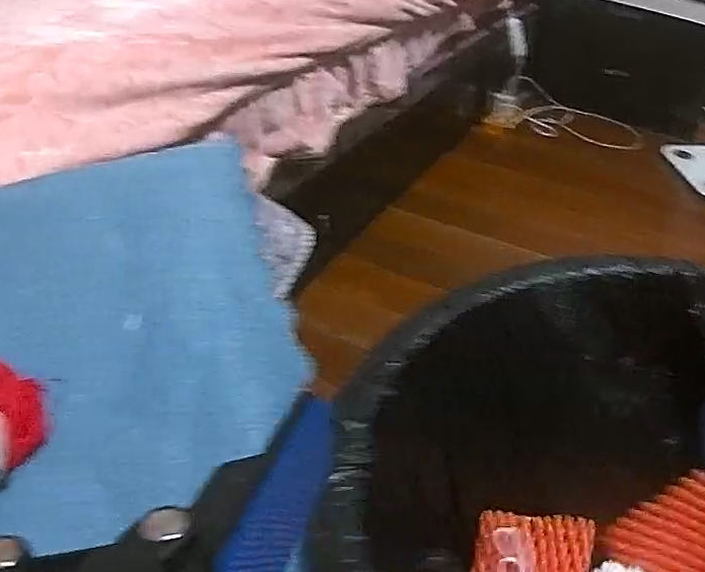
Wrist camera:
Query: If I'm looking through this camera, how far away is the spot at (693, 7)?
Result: Its depth is about 137.9 centimeters.
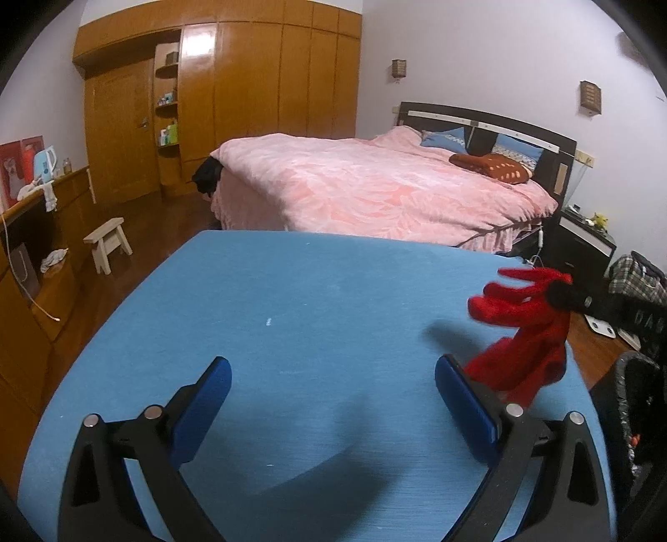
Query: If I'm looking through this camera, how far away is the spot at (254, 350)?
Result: Its depth is about 21.2 centimeters.
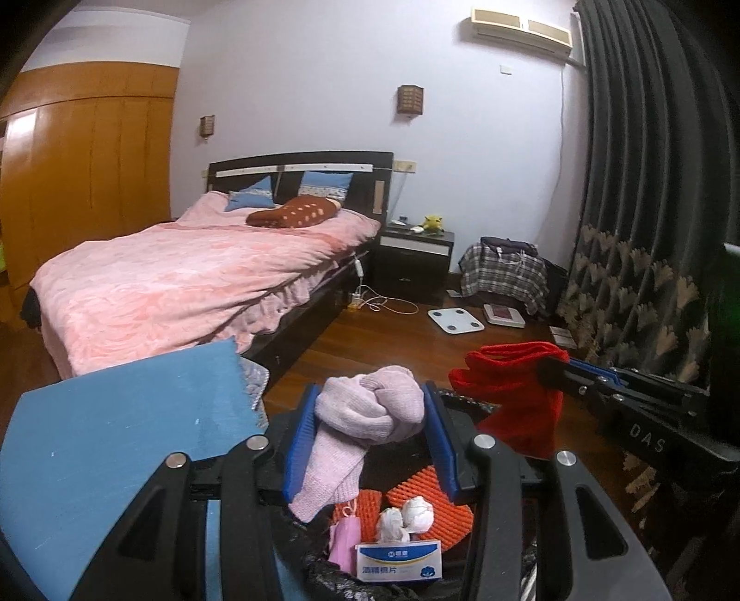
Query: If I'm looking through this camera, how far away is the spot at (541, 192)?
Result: Its depth is about 166.9 centimeters.
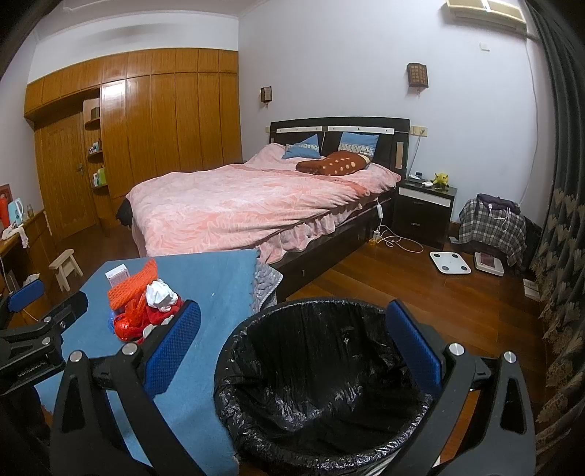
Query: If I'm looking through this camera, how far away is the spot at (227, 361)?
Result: Its depth is about 29.0 centimeters.
